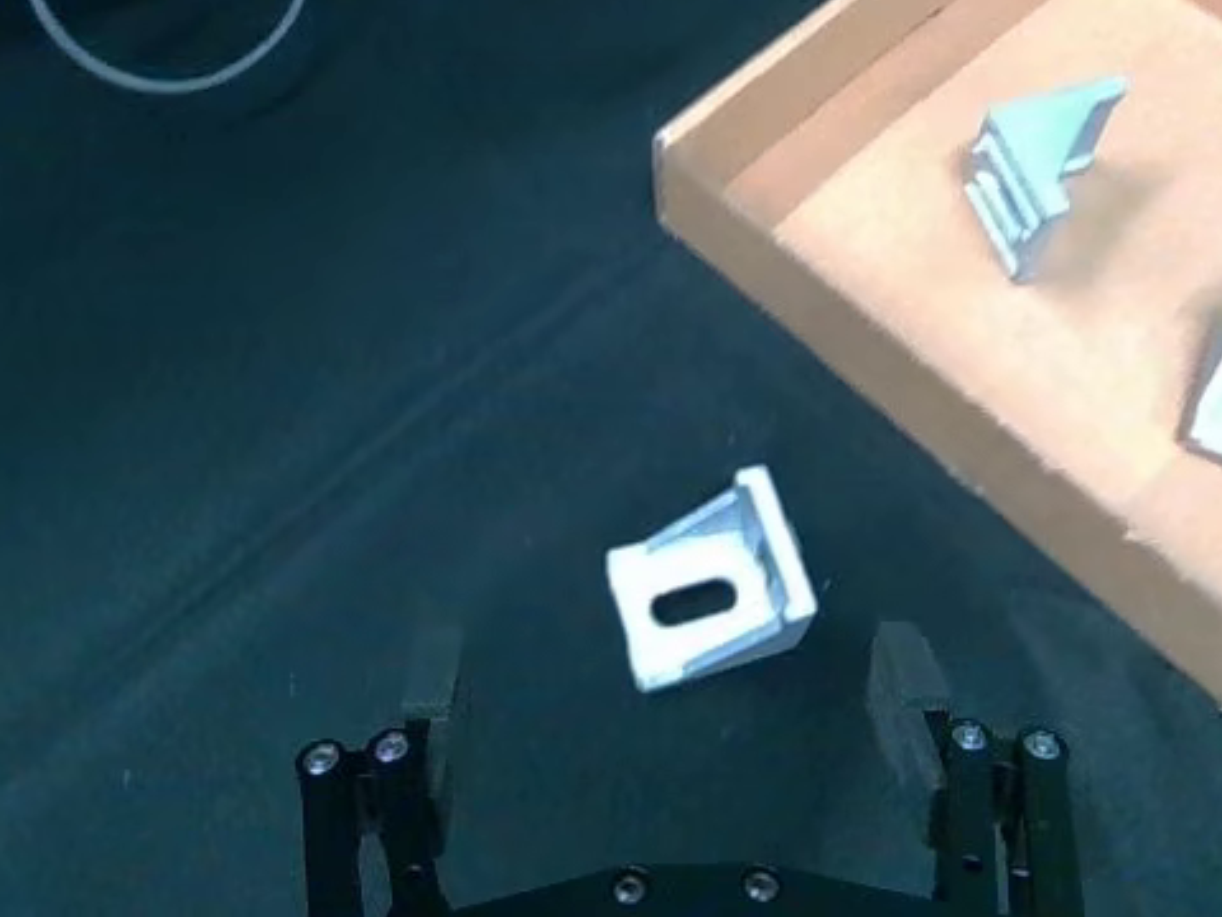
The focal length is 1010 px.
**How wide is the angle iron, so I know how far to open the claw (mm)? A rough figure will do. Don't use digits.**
Thirty-six millimetres

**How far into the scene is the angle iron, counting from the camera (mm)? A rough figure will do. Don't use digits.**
Two hundred fifty-one millimetres

